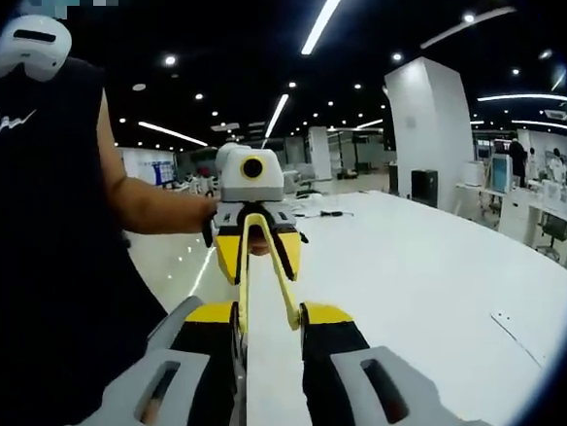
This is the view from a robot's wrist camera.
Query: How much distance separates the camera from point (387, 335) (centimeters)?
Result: 34.0 centimeters
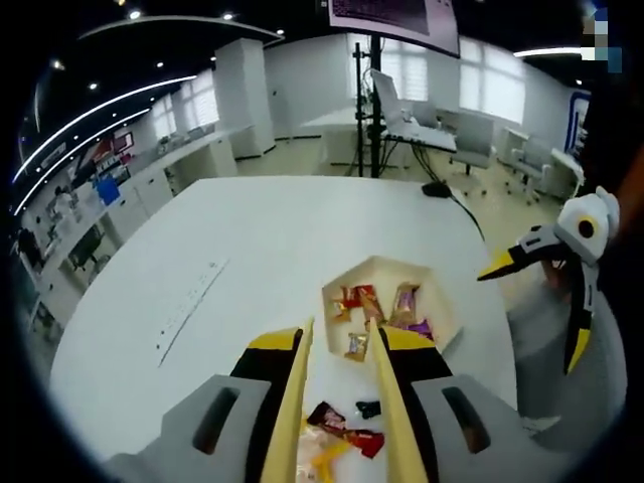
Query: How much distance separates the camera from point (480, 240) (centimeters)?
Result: 42.7 centimeters
